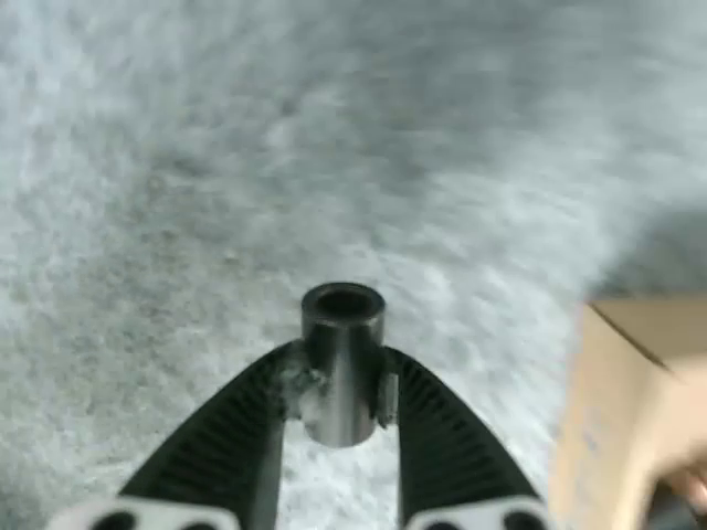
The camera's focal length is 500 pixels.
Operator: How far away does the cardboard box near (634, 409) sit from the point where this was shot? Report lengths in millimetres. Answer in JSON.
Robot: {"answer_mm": 148}
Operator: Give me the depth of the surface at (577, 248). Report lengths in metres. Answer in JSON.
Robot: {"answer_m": 0.17}
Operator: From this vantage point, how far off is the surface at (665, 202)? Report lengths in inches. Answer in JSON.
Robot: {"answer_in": 7}
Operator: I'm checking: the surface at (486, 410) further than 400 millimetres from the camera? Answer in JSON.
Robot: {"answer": false}
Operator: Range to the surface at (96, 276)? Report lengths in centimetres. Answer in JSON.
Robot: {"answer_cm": 17}
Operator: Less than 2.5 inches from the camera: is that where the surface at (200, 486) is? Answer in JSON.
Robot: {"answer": false}
